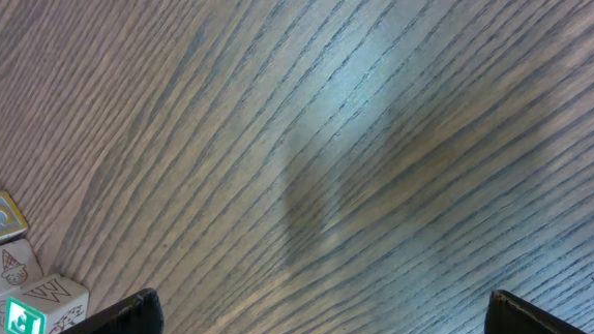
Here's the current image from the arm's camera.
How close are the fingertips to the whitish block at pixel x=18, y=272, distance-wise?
~9.6 in
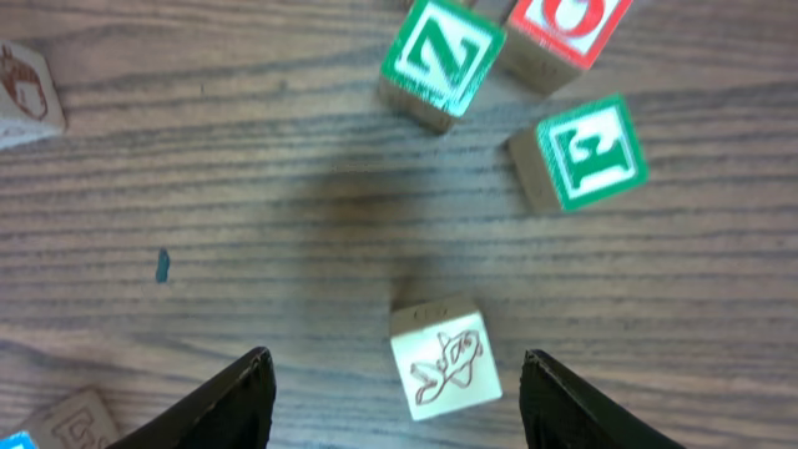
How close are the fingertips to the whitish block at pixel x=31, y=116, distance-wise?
~6.1 in
